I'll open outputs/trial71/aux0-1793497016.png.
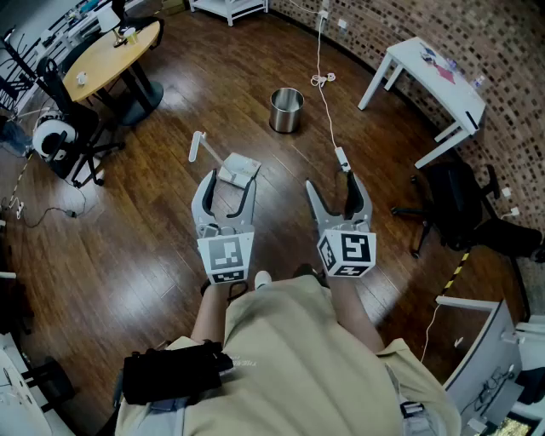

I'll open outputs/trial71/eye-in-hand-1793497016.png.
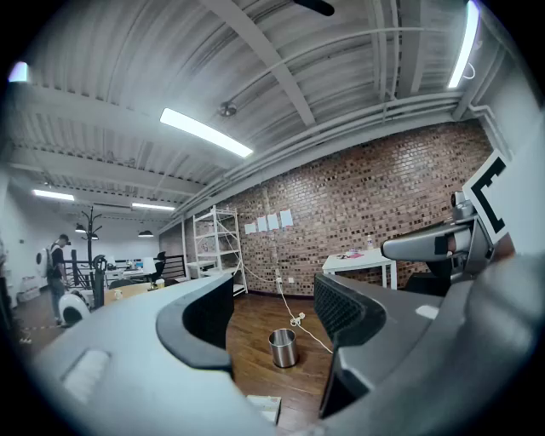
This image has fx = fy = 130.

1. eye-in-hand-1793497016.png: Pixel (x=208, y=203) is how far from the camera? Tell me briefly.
12 ft from the camera.
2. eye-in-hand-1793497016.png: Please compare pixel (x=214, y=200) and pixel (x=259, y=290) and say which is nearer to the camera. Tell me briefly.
pixel (x=259, y=290)
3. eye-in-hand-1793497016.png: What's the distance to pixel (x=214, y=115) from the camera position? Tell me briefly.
Around 5 ft.
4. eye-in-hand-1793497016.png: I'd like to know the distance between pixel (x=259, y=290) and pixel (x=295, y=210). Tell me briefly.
Close to 6 ft.
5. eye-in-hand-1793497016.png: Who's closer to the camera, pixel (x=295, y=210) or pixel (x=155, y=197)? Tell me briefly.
Closer: pixel (x=295, y=210)
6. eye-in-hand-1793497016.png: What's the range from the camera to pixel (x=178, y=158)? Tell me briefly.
7 ft or so.
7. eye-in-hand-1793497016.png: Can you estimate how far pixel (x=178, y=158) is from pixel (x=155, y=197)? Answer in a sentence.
It comes to 8 ft.
